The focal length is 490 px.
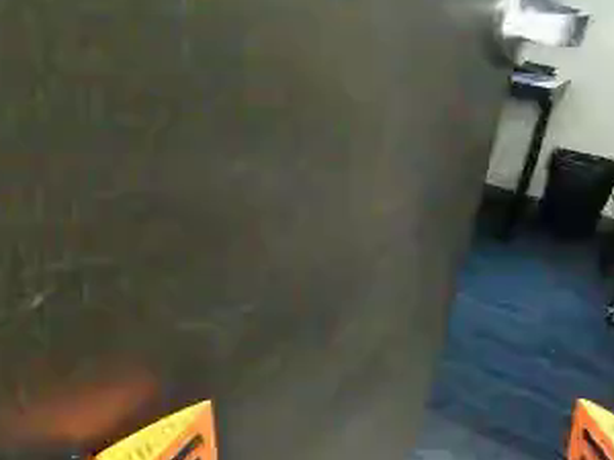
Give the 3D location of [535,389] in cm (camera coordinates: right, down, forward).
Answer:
(71.4, 49.8, 140.1)

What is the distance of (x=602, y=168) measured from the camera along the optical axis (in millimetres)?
2407

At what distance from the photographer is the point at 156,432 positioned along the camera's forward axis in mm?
158

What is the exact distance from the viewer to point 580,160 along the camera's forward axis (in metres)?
2.50

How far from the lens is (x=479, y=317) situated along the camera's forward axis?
1764 millimetres

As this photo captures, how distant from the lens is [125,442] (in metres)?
0.15

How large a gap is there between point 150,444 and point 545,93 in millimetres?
2341

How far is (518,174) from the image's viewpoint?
285.9cm

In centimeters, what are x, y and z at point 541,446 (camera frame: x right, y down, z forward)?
(63.8, 59.2, 119.5)

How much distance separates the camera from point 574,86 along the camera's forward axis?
2.55 meters

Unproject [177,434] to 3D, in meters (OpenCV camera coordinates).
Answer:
(-0.043, 0.068, 0.161)

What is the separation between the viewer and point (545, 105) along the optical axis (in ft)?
8.12

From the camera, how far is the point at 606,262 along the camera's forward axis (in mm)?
2268
